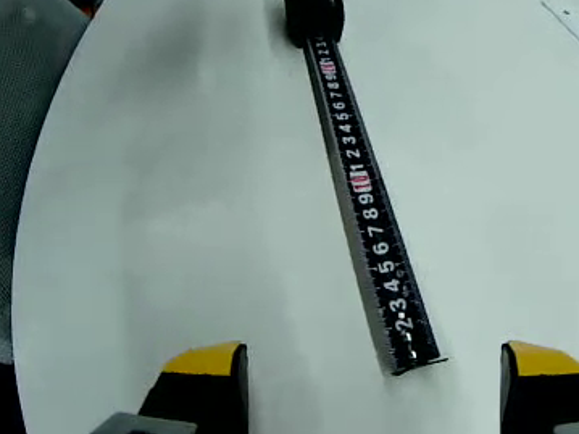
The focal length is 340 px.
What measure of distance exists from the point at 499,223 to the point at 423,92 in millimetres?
109

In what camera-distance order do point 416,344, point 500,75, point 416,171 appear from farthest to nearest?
1. point 500,75
2. point 416,171
3. point 416,344

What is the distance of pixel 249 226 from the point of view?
0.645 ft

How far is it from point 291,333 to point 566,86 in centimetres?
29.1

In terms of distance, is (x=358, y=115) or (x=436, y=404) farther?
(x=358, y=115)

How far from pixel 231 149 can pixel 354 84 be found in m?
0.098

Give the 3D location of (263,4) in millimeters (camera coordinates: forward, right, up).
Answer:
(297, -38, 209)

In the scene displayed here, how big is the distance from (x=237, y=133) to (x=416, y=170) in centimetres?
12.0

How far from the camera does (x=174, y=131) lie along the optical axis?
0.237 metres

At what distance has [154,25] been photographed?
0.315 metres

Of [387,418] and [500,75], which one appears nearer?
[387,418]

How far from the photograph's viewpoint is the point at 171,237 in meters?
0.202

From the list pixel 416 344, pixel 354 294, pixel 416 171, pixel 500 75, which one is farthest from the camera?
pixel 500 75

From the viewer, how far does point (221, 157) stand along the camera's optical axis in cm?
22.0

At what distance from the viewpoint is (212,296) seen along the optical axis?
0.602 ft

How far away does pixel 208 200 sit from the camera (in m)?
0.208

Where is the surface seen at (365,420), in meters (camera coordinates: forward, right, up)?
(0.145, 0.031, -0.101)

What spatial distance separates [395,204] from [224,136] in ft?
0.399

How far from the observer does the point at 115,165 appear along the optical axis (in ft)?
0.769

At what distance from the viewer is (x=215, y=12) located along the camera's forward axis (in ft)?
0.994

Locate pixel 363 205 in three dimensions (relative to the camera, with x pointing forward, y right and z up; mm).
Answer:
(176, 39, 6)

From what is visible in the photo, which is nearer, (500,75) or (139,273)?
(139,273)

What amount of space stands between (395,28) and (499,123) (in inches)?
5.00
